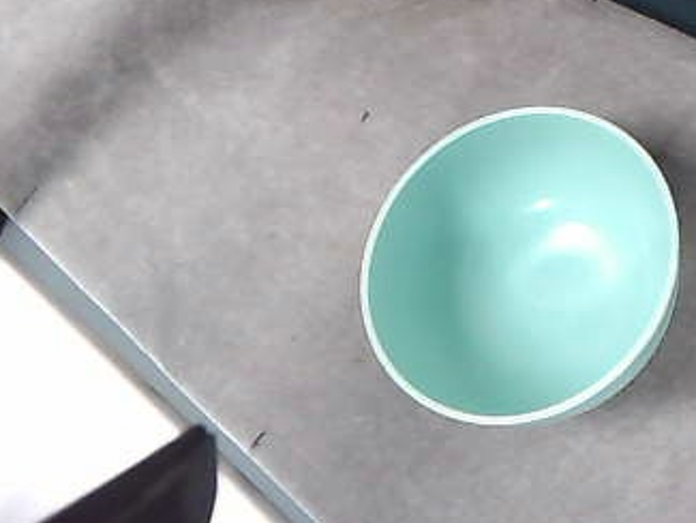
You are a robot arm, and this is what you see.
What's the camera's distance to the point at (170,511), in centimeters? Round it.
11 centimeters
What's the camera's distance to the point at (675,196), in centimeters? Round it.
37 centimeters
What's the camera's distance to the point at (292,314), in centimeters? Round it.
45 centimeters
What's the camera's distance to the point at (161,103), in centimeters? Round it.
54 centimeters
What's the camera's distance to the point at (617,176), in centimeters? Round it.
35 centimeters
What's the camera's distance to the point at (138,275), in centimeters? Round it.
50 centimeters
